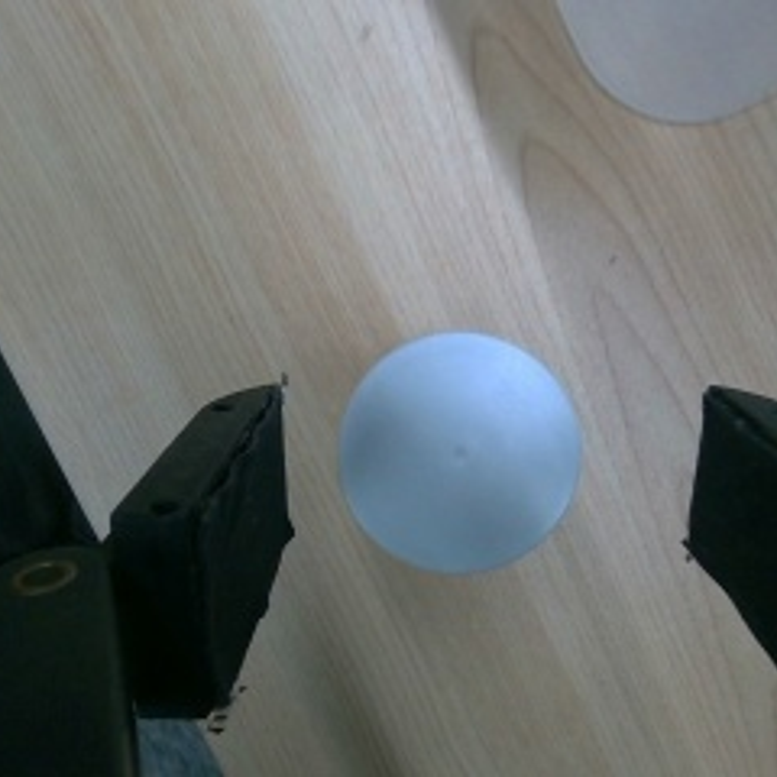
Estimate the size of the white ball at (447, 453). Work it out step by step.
Real size ≈ 3.9 cm
Edges: (341, 453), (581, 453)
Size in the image = 581 − 341 = 240 px
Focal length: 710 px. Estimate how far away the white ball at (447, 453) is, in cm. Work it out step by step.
Distance = focal length × real size ÷ size in the image = 710 × 3.9 ÷ 240 = 11.5 cm
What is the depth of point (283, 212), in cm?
16.5
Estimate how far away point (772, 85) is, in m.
0.166
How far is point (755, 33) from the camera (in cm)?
16.5
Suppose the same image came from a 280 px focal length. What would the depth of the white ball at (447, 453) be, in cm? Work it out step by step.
Distance = focal length × real size ÷ size in the image = 280 × 3.9 ÷ 240 = 4.5 cm
